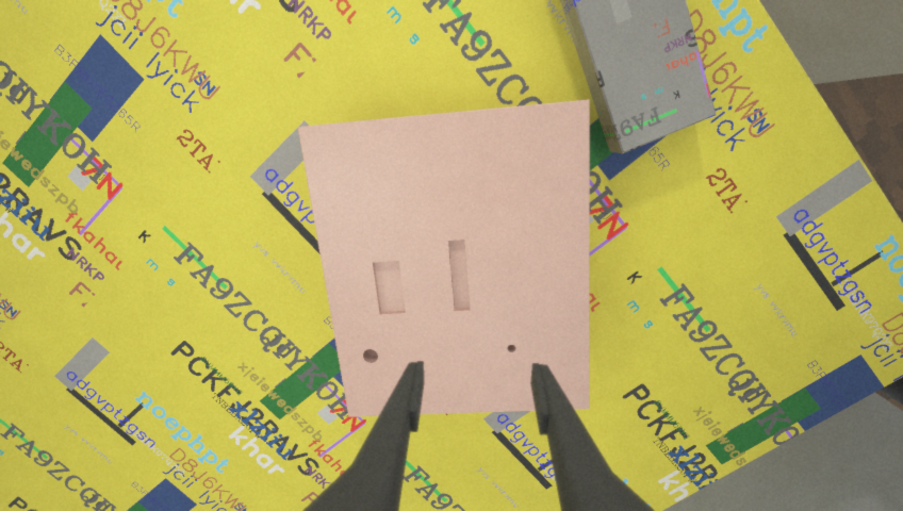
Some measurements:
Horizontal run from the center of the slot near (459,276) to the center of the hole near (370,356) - 67 mm
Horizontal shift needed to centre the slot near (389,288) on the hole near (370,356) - 41 mm
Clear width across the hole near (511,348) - 4 mm
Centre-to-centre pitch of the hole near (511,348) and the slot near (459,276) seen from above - 48 mm
